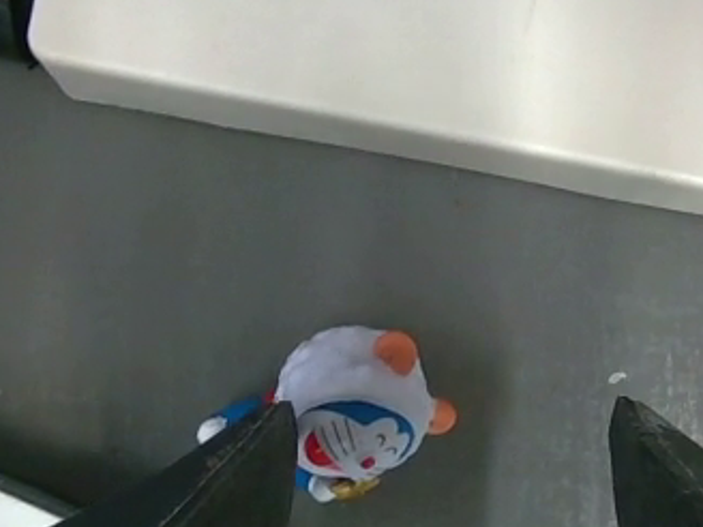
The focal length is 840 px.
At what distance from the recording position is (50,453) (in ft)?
0.57

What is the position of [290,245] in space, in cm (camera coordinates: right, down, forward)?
(-1.2, -0.4, 17.9)

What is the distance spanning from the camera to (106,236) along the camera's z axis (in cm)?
17.8

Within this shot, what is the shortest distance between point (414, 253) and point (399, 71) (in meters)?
0.04

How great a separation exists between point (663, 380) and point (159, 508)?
4.79 inches

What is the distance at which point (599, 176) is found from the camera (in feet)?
0.54

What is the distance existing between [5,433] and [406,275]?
0.09 m

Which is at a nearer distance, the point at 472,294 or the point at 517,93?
the point at 517,93

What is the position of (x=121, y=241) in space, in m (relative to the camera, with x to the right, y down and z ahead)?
(-0.047, -0.004, 0.178)

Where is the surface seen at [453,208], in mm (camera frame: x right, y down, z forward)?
(22, -12, 180)

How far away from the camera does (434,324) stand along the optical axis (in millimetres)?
178

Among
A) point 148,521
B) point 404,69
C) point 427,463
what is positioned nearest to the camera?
point 148,521

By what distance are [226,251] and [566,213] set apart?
7.3 cm

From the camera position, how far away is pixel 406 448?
0.515 ft

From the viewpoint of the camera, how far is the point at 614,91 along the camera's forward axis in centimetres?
15.6

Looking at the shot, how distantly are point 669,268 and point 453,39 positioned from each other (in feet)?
0.23

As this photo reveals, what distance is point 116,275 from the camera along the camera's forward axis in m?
0.18

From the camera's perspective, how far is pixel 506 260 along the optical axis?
180mm

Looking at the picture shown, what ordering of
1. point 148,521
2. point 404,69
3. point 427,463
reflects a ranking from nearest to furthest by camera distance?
1. point 148,521
2. point 404,69
3. point 427,463

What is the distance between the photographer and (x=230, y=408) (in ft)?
0.56

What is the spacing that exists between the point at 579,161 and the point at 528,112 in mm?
14

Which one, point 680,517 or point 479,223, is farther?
point 479,223

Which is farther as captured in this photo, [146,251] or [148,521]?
[146,251]
